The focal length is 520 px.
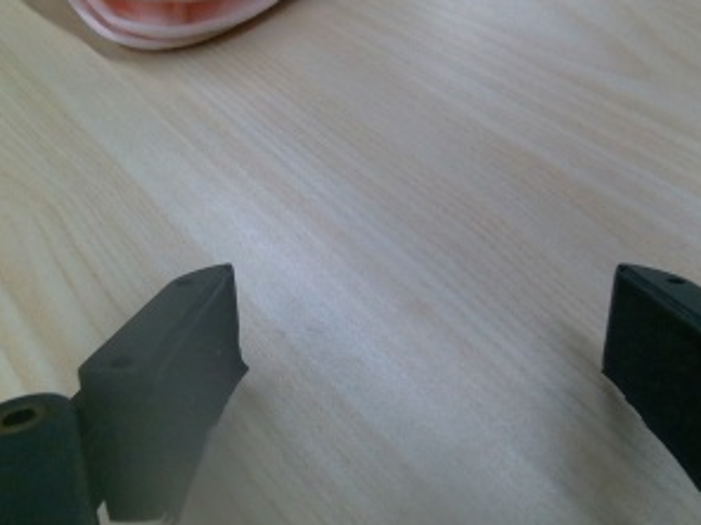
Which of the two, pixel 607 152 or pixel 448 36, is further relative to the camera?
pixel 448 36

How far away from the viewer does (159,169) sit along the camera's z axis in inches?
5.58

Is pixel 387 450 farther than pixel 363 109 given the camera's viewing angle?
No

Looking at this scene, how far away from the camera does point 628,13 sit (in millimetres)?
165

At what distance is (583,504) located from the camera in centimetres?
9.3

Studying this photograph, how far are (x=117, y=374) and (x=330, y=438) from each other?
51 millimetres

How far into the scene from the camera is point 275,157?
5.57 inches

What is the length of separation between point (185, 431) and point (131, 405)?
0.52 inches

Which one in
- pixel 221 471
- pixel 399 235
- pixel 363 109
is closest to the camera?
pixel 221 471

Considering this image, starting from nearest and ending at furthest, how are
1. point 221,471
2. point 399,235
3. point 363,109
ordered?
1. point 221,471
2. point 399,235
3. point 363,109

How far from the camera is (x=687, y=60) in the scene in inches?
5.97

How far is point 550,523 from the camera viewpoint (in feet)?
0.300

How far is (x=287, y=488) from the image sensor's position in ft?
0.320

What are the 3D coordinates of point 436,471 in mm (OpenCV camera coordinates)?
(17, 40, 97)

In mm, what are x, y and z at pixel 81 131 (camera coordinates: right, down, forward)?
(-77, -38, 152)

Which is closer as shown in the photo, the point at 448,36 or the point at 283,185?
the point at 283,185

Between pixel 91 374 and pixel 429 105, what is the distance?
0.118m

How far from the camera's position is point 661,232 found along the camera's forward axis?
12.1 centimetres

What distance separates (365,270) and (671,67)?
0.381 ft

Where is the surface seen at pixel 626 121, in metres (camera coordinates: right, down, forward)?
(0.078, -0.040, 0.140)

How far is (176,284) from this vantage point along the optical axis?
0.084 meters

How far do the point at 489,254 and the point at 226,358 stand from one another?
0.066 meters

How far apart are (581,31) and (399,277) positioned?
10.9 centimetres
